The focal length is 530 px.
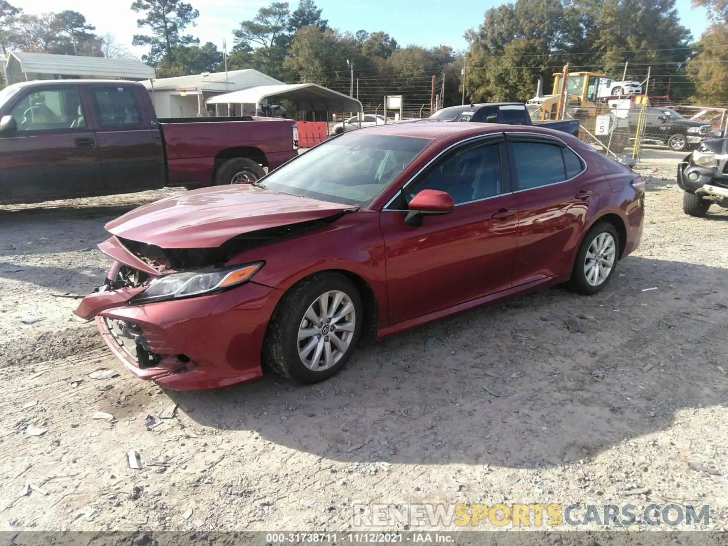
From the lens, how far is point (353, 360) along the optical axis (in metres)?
3.85

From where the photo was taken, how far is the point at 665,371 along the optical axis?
3805 mm

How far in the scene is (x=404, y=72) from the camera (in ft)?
160

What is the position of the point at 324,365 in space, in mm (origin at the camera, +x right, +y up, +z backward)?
(-260, -605, -3459)

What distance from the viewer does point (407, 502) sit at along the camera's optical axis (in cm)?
251

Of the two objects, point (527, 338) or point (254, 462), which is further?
point (527, 338)

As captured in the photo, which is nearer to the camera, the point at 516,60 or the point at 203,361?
the point at 203,361

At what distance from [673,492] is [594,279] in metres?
2.83

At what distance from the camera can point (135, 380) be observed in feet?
11.5

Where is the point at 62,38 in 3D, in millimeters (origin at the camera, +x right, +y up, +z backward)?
(-40574, 31535, -71062)

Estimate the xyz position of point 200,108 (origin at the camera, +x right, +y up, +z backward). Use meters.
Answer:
(-9.62, 9.71, -31.11)

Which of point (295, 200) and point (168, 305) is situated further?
point (295, 200)

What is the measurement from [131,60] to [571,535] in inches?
1495

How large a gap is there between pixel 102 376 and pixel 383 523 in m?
2.22

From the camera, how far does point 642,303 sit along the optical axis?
507cm

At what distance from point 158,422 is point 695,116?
27.7 meters

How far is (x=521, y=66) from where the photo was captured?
150 feet

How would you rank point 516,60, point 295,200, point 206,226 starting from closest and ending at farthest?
point 206,226 < point 295,200 < point 516,60

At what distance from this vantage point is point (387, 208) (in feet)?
11.9

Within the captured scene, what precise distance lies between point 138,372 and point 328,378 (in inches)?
46.2

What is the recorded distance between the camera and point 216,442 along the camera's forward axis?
2930 mm

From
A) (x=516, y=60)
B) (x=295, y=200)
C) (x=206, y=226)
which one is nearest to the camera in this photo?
(x=206, y=226)

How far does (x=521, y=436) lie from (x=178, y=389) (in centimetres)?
198
